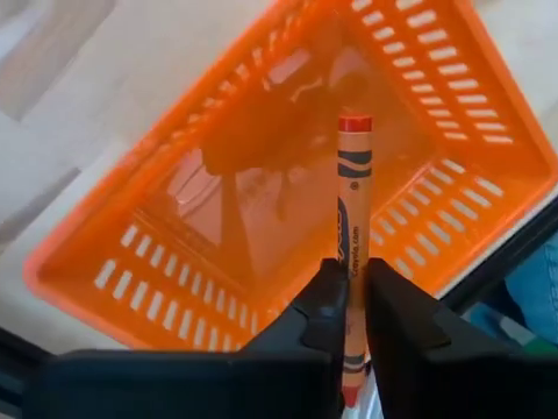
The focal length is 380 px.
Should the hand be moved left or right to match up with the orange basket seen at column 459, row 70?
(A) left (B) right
B

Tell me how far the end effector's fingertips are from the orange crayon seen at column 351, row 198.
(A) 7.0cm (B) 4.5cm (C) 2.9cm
C

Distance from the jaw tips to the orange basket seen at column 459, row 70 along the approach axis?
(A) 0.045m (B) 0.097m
A

